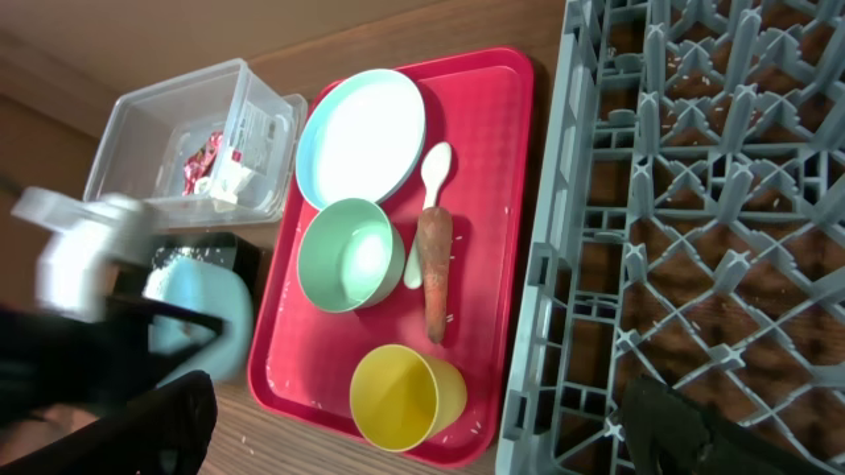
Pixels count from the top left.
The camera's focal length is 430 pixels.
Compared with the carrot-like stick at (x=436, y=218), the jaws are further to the left in the image.
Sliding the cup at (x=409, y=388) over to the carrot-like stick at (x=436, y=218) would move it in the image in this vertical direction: up.
